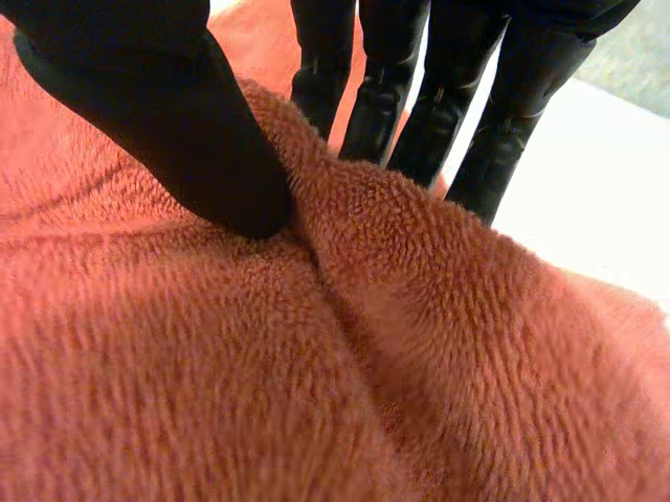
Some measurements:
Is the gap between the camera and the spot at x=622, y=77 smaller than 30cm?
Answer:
No
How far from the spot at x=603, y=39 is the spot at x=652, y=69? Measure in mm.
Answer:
72mm
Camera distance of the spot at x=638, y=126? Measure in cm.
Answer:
42.9cm
